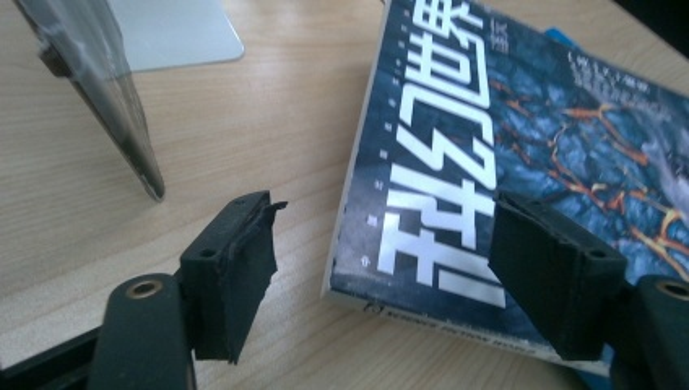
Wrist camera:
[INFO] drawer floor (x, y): No drawer floor visible
